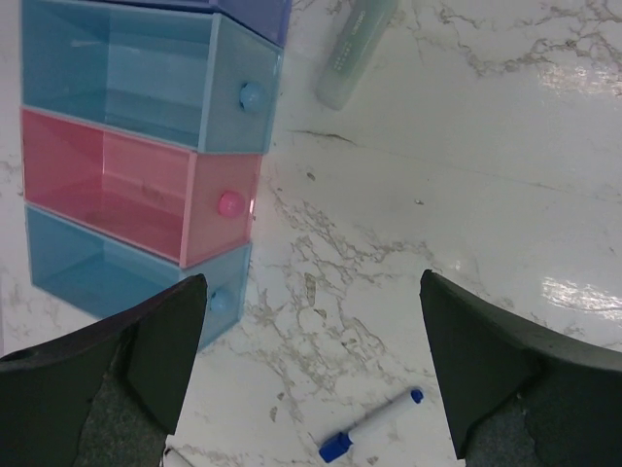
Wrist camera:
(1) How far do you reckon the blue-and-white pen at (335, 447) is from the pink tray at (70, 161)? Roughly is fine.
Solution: 33 centimeters
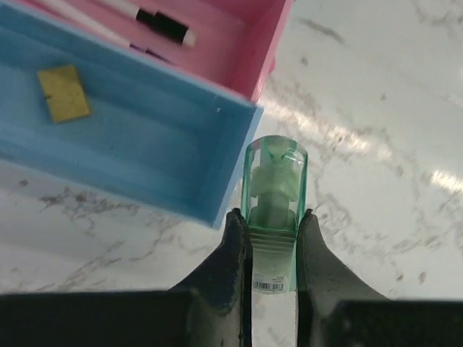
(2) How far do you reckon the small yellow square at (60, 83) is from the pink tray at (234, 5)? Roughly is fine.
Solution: 12 centimeters
